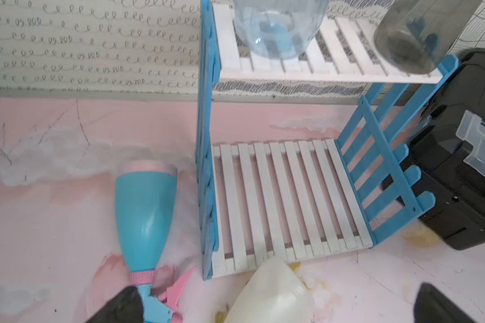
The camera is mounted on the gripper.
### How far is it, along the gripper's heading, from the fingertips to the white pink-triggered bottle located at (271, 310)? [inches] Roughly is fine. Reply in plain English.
For the fingertips to be even with the white pink-triggered bottle located at (271, 310), the arm must advance 6 in.

